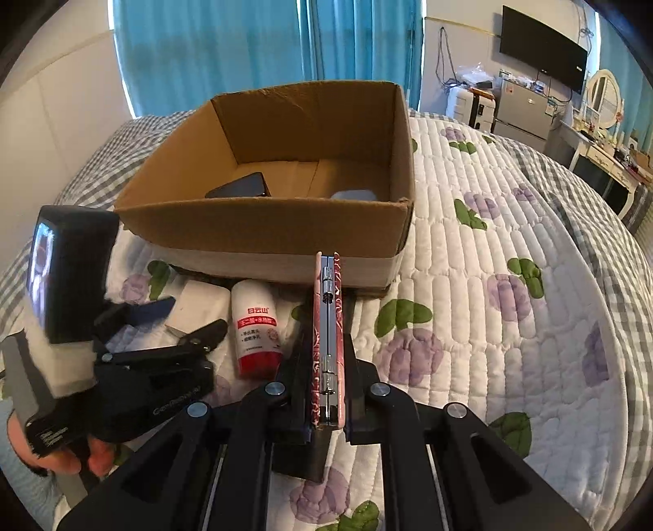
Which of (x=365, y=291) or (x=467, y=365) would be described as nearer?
(x=467, y=365)

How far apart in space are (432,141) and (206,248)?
0.332 m

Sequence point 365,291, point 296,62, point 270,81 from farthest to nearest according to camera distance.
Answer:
1. point 296,62
2. point 270,81
3. point 365,291

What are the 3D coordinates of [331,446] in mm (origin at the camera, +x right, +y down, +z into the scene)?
(4, 116, 142)

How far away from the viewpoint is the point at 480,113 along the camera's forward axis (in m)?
1.075

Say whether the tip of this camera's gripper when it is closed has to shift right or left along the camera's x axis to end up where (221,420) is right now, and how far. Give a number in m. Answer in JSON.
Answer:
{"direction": "left", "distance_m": 0.033}

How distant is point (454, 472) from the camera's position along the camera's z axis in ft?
0.139

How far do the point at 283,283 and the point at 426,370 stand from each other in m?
0.126

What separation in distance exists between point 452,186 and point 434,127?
0.500 feet

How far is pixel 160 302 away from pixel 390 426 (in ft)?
0.662

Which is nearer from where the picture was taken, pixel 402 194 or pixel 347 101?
pixel 402 194

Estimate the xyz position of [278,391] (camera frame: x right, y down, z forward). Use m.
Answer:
(-0.015, 0.037, 0.074)

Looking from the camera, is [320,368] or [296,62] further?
[296,62]

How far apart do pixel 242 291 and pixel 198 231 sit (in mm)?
64

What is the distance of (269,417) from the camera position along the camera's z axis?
6.5 centimetres

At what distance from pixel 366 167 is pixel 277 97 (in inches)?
5.26

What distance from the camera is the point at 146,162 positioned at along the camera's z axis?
0.541ft

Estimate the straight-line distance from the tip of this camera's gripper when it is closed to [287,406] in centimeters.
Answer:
6.0

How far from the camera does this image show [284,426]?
0.205ft

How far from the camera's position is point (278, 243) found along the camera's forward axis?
0.145 metres

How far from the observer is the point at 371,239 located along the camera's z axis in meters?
0.131

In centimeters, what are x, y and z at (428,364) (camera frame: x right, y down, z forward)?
(7.1, 6.3, 15.8)

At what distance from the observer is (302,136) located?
0.871 feet

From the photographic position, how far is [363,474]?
124 millimetres

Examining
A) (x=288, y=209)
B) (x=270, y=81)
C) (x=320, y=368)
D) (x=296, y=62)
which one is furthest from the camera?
(x=296, y=62)

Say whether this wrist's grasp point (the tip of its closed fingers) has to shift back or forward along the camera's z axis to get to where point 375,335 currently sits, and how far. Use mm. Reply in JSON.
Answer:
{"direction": "forward", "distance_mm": 58}

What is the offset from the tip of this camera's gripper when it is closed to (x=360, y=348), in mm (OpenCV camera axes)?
(25, 19, 55)
